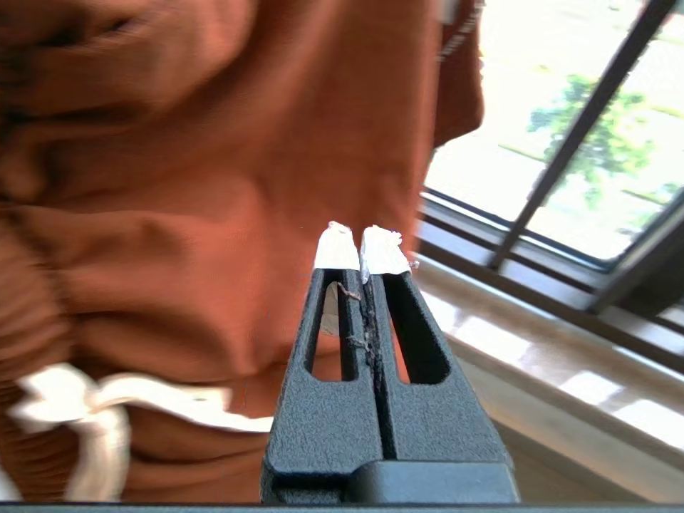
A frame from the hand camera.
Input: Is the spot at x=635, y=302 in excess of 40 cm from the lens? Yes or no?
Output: yes
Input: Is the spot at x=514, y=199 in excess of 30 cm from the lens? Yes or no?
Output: yes
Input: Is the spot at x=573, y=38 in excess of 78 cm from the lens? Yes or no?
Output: no
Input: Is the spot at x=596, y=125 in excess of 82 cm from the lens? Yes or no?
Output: no
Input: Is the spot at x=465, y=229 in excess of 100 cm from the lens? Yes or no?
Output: no
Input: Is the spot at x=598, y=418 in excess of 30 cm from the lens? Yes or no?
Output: yes
